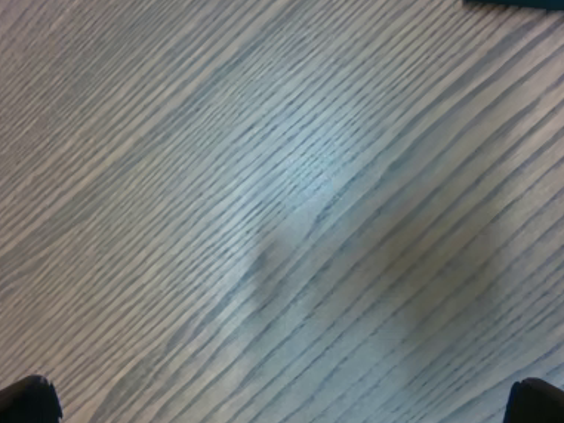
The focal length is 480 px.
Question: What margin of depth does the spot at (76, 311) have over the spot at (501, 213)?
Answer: Roughly 3.9 cm farther from the camera.

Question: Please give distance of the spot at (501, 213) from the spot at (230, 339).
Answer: 15.2 cm

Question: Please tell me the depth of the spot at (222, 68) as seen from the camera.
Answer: I'd say 25.4 cm.

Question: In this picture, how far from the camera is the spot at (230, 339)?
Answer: 25.6 cm or so.

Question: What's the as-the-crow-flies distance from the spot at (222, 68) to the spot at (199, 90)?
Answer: About 1.7 cm, straight-line.

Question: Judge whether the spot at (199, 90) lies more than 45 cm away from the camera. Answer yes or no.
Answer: no

